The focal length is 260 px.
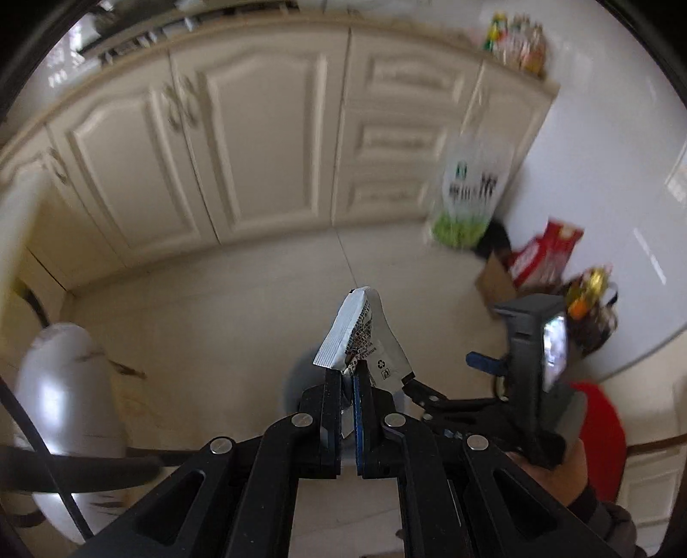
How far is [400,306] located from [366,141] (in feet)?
1.771

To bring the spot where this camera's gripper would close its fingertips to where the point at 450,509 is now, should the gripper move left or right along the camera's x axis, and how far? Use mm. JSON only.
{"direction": "right", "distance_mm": 23}

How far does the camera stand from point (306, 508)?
54.8cm

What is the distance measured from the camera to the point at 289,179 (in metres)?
0.735

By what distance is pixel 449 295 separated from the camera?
3.143 ft

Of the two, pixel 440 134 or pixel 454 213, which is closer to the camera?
pixel 440 134

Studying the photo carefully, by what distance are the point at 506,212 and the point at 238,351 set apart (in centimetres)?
127.6

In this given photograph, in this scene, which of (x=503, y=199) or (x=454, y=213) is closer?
(x=454, y=213)

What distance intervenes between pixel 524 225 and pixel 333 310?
93.2cm

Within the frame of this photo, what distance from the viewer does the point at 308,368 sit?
0.484 m

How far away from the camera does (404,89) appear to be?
552mm

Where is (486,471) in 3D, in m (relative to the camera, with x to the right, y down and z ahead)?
(0.035, 0.042, 0.052)

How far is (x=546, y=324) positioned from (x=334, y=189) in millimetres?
784

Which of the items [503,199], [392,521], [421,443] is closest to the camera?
[421,443]

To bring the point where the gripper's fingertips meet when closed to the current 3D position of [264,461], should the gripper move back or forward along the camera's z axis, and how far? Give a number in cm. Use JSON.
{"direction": "back", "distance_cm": 7.4}

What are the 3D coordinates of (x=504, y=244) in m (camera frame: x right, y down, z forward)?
(0.762, -0.280, 1.119)

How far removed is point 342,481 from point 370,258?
29.77 inches

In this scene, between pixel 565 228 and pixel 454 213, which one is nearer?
pixel 565 228

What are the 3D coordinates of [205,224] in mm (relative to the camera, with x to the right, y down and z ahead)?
(-446, -252, 765)

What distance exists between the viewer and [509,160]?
2.435ft

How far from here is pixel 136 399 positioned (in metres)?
0.620

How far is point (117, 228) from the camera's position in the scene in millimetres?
620

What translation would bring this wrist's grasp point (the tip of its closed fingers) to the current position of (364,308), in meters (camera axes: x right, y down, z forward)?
(0.010, -0.032, 0.004)

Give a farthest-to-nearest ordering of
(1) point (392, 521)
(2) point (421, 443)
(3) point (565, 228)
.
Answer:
(3) point (565, 228)
(1) point (392, 521)
(2) point (421, 443)

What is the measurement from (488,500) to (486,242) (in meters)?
1.275

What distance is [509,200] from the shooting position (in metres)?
1.042

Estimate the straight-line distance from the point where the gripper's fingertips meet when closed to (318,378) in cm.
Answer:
36.5
